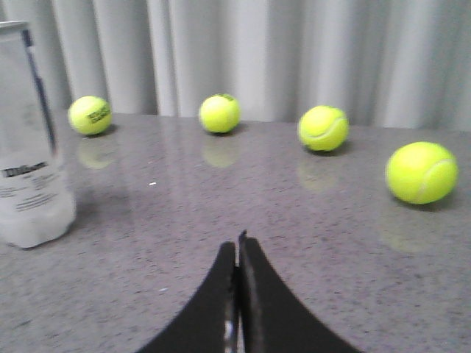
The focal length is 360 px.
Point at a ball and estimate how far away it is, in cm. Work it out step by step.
Location: (422, 168)
Edge pixels: (421, 142), (421, 204)
Size in pixels = 204 − 142 = 62 px
Physical size ≈ 6.5 cm
Distance = focal length × physical size / size in pixels = 360 × 6.5 / 62 = 37.7 cm
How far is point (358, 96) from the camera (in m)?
0.638
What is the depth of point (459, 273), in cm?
30.8
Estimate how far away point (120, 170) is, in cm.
52.3
